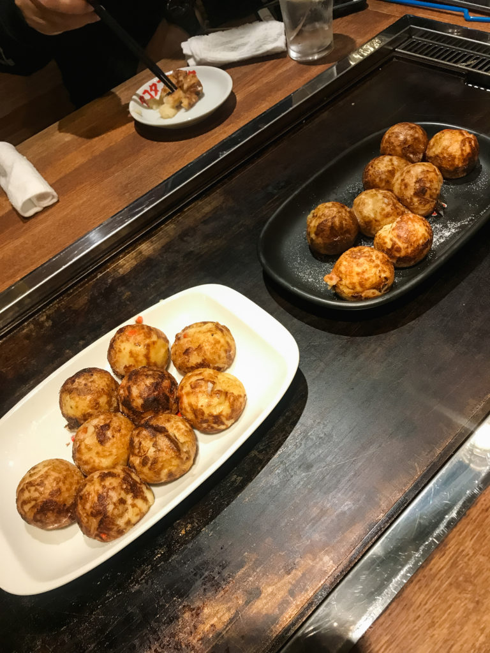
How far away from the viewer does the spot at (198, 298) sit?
481 mm
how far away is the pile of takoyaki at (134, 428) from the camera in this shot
427 mm
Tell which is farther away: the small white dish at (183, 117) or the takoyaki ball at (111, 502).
the small white dish
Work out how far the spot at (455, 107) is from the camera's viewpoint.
581 mm
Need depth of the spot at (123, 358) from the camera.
449 mm
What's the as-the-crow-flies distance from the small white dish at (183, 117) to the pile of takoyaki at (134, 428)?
337 mm
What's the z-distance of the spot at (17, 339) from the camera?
522 mm
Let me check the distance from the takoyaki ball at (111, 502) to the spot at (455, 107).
429 mm
